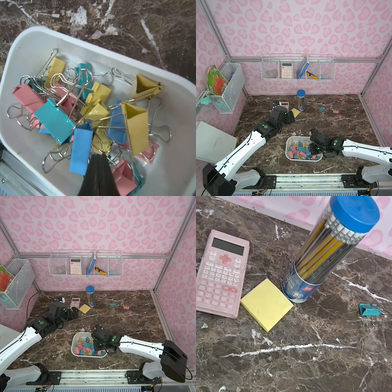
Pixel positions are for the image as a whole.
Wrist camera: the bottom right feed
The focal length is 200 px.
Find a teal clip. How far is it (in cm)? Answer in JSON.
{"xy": [370, 309], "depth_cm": 45.8}
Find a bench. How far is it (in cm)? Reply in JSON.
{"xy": [220, 387], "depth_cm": 31.2}
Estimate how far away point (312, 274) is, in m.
0.336
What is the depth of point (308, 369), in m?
0.373
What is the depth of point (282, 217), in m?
0.503
